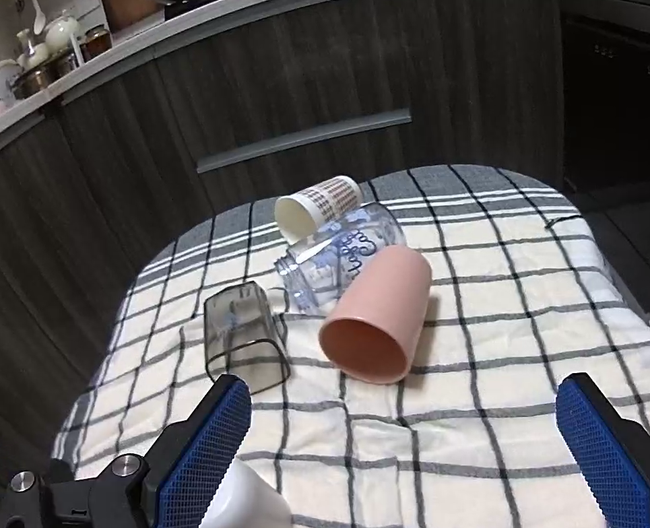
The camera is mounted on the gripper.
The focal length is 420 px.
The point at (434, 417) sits 27.9 centimetres from the camera.
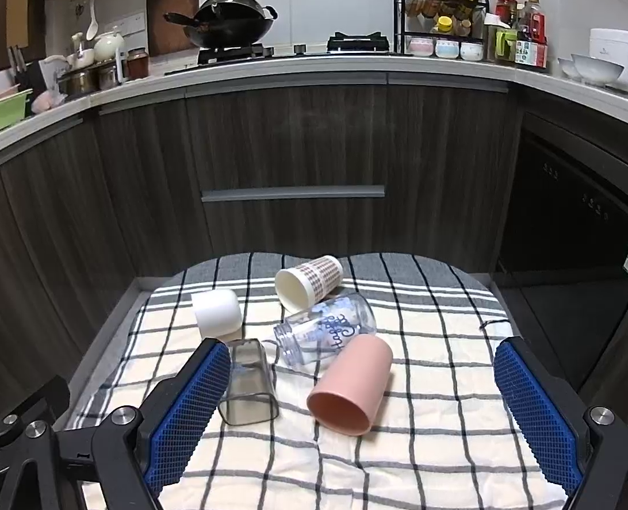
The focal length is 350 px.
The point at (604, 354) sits 51.0 centimetres from the camera.
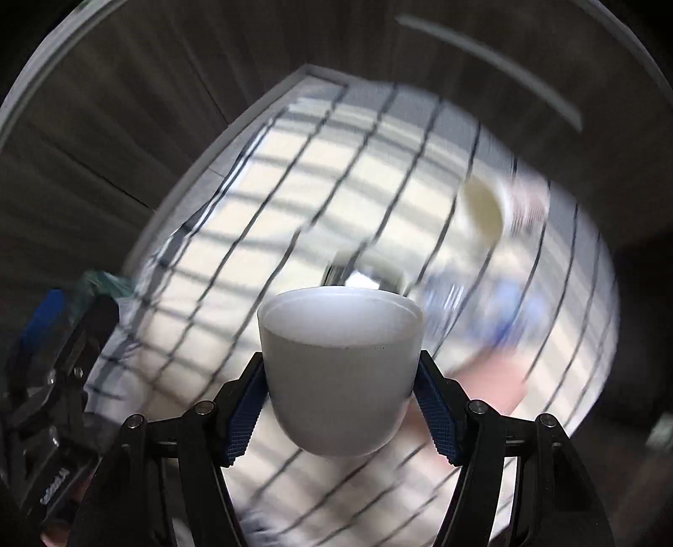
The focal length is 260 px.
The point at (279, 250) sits 25.6 centimetres from the camera.
